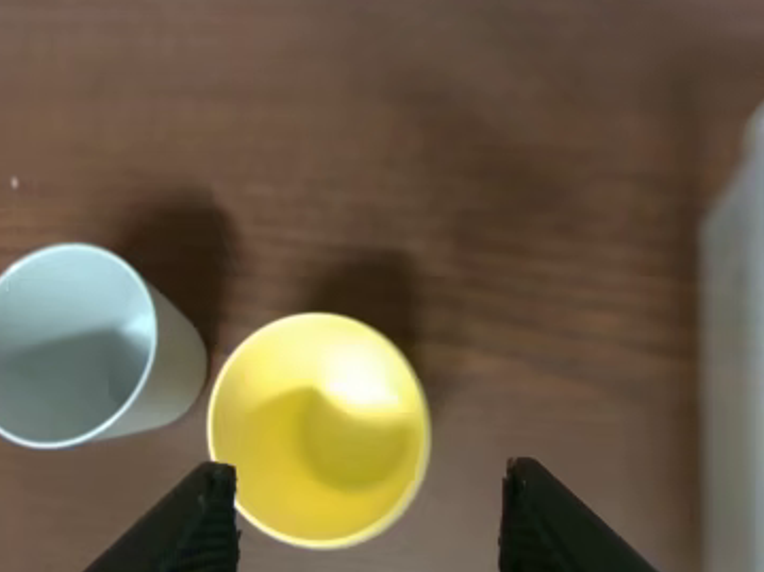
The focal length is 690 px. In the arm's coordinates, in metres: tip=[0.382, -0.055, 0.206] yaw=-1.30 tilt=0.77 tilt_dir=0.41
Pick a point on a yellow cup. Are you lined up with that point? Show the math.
Yellow cup: pixel (320, 428)
Going straight down, the gripper lands at: (404, 482)
Offset right in the picture ≈ -0.039 m
Offset up in the picture ≈ 0.021 m
Picture right, in the arm's axes = (cos(yaw), sin(yaw)) = (cos(-1.30), sin(-1.30)) = (0.267, -0.964)
Picture up, in the arm's axes = (-sin(yaw), cos(yaw)) = (0.964, 0.267)
Move = offset right × picture right + offset up × picture up = -0.039 × (0.267, -0.964) + 0.021 × (0.964, 0.267) = (0.010, 0.043) m
Target = tip + move = (0.382, -0.055) + (0.010, 0.043) = (0.392, -0.012) m
Length of the move = √(0.010² + 0.043²) = 0.044 m
Lined up (within 0.02 m)? 0.044 ≥ 0.02, so no
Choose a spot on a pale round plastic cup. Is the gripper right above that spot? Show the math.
Pale round plastic cup: pixel (84, 349)
Going straight down, the gripper lands at: (404, 482)
Offset right in the picture ≈ -0.148 m
Offset up in the picture ≈ 0.055 m
Picture right, in the arm's axes = (cos(yaw), sin(yaw)) = (cos(-1.30), sin(-1.30)) = (0.267, -0.964)
Picture up, in the arm's axes = (-sin(yaw), cos(yaw)) = (0.964, 0.267)
Move = offset right × picture right + offset up × picture up = -0.148 × (0.267, -0.964) + 0.055 × (0.964, 0.267) = (0.014, 0.157) m
Target = tip + move = (0.382, -0.055) + (0.014, 0.157) = (0.396, 0.102) m
Length of the move = √(0.014² + 0.157²) = 0.158 m
Lined up (within 0.02 m)? 0.158 ≥ 0.02, so no
